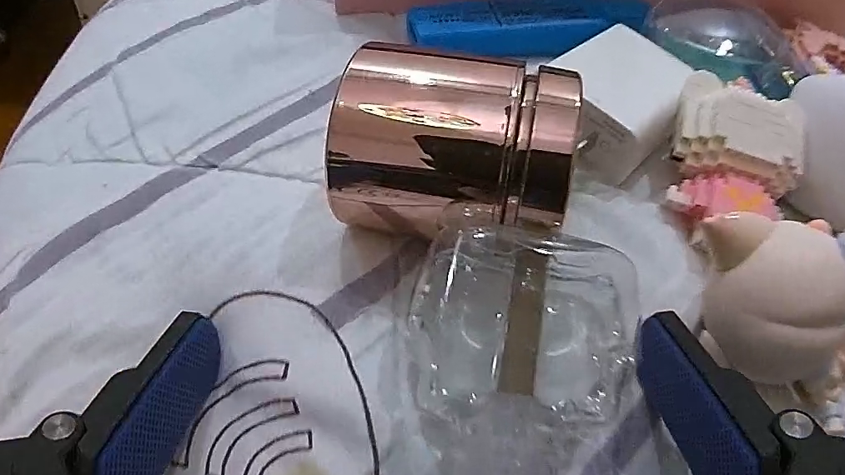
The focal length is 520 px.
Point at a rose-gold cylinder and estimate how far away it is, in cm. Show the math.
Position in the image: (425, 131)
Edge pixels: (328, 128), (573, 163)
Size in pixels = sqrt((573 - 328)^2 + (163 - 128)^2) = 247 px
Physical size ≈ 5.1 cm
Distance = focal length * physical size / size in pixels = 520 * 5.1 / 247 = 10.7 cm
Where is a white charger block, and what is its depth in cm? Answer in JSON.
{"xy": [634, 82], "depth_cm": 14.6}
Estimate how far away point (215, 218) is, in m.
0.12
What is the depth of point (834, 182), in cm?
12.0
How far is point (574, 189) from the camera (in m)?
0.14
